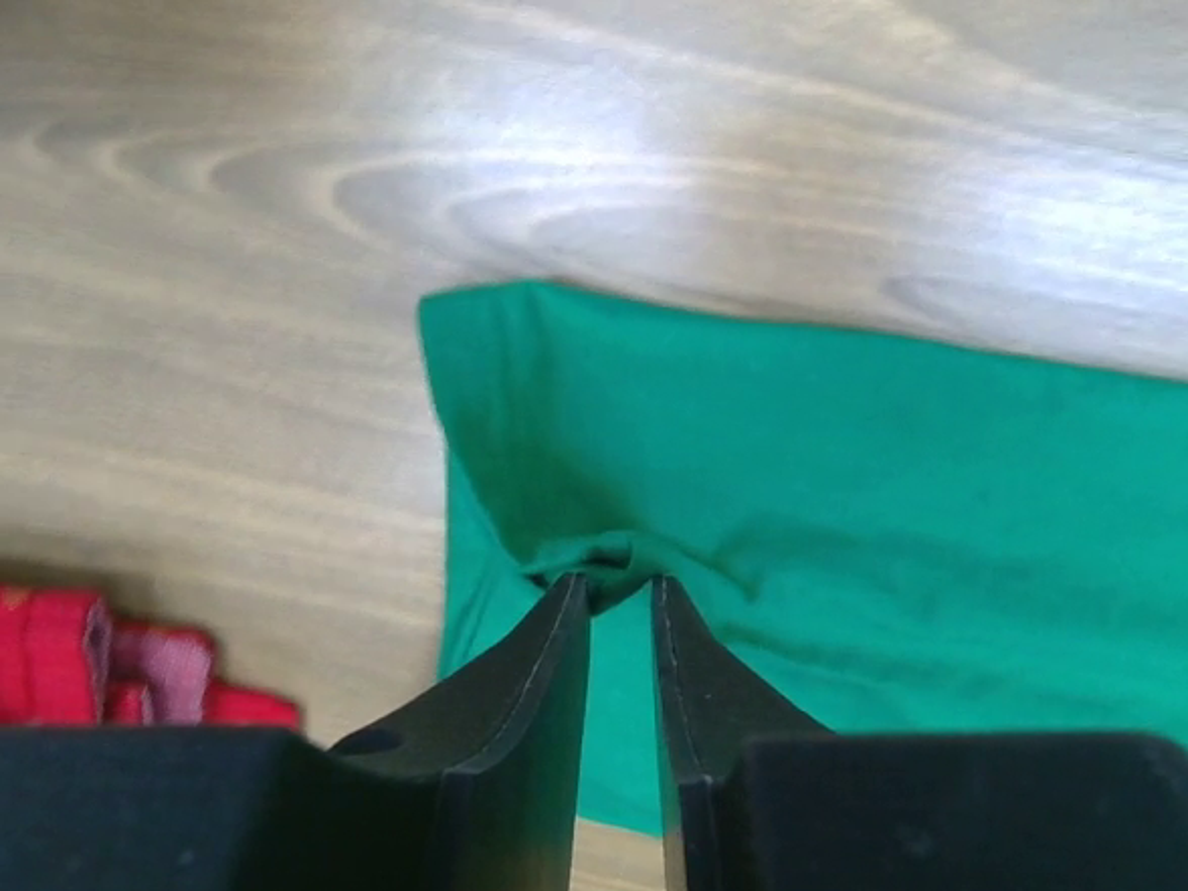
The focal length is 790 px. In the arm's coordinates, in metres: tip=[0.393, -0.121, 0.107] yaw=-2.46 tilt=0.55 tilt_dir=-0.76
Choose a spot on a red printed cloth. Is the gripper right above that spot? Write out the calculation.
Red printed cloth: pixel (77, 665)
Where the gripper would land: (655, 458)
Error right in the picture: about -0.180 m
Error up in the picture: about -0.062 m
Picture right, in the arm's axes = (cos(yaw), sin(yaw)) = (cos(-2.46), sin(-2.46)) = (-0.777, -0.630)
Picture up, in the arm's axes = (-sin(yaw), cos(yaw)) = (0.630, -0.777)
Move = error right * picture right + error up * picture up = -0.180 * (-0.777, -0.630) + (-0.062) * (0.630, -0.777) = (0.101, 0.162) m
Goal = tip + move = (0.393, -0.121) + (0.101, 0.162) = (0.494, 0.041) m
Length of the move = sqrt(0.101^2 + 0.162^2) = 0.191 m
Lined up (within 0.02 m)? 0.191 >= 0.02, so no
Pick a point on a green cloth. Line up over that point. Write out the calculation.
Green cloth: pixel (940, 536)
Where the gripper would land: (655, 458)
Error right in the picture: about 0.084 m
Error up in the picture: about -0.022 m
Picture right, in the arm's axes = (cos(yaw), sin(yaw)) = (cos(-2.46), sin(-2.46)) = (-0.777, -0.630)
Picture up, in the arm's axes = (-sin(yaw), cos(yaw)) = (0.630, -0.777)
Move = error right * picture right + error up * picture up = 0.084 * (-0.777, -0.630) + (-0.022) * (0.630, -0.777) = (-0.079, -0.036) m
Goal = tip + move = (0.393, -0.121) + (-0.079, -0.036) = (0.314, -0.157) m
Length of the move = sqrt((-0.079)^2 + (-0.036)^2) = 0.087 m
Lined up already (within 0.02 m)? 0.087 >= 0.02, so no
